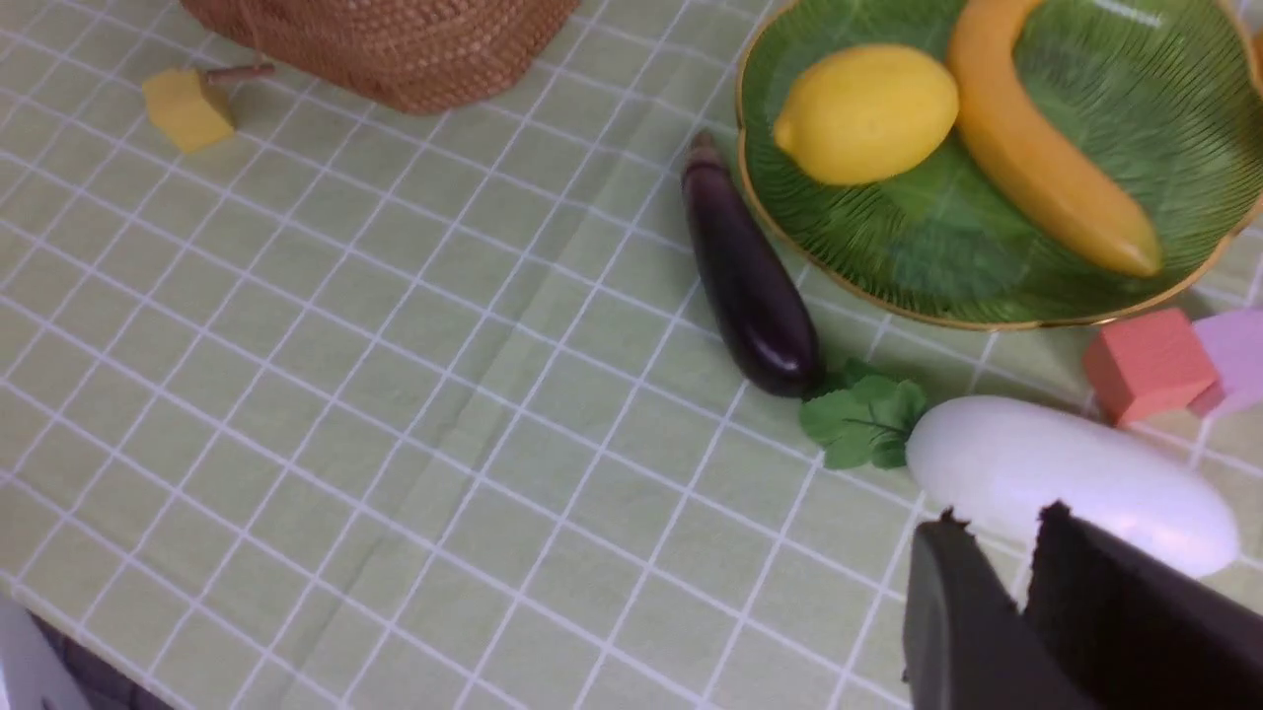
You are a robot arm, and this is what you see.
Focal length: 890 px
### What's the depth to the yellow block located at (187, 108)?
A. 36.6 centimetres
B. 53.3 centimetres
B. 53.3 centimetres

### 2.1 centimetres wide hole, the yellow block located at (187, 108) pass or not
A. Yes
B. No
B. No

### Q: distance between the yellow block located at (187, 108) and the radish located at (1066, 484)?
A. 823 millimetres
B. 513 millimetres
B. 513 millimetres

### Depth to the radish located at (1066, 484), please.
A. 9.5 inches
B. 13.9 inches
B. 13.9 inches

